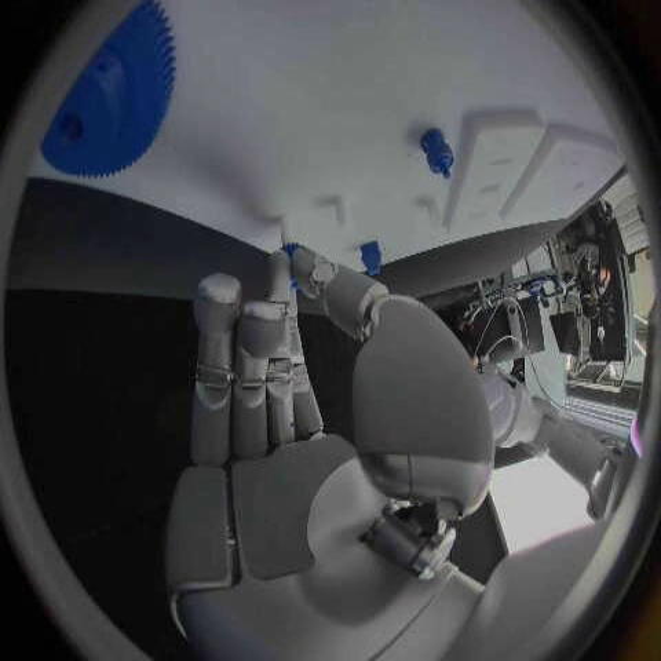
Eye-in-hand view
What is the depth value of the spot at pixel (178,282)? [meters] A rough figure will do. Approximately 0.18 m.
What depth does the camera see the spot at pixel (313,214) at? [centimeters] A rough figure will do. Depth: 13 cm.
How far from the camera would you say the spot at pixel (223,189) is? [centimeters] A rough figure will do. That's 9 cm.
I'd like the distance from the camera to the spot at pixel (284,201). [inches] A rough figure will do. About 4 in from the camera.
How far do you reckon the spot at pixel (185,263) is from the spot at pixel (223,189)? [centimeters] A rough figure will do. Looks like 10 cm.
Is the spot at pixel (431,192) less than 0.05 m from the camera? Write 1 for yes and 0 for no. 0
